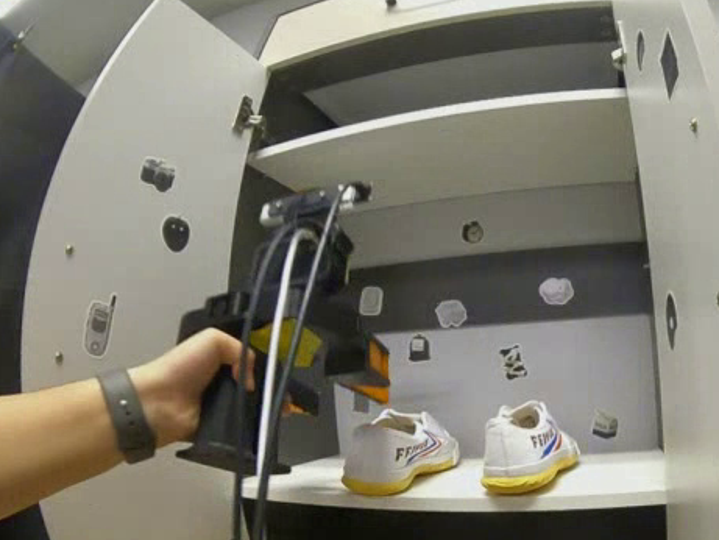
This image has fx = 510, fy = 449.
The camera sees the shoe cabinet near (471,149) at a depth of 640 millimeters.
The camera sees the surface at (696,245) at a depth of 219 millimeters.
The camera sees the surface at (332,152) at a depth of 667 millimeters.
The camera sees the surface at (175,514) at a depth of 437 millimeters.
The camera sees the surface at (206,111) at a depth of 589 millimeters.
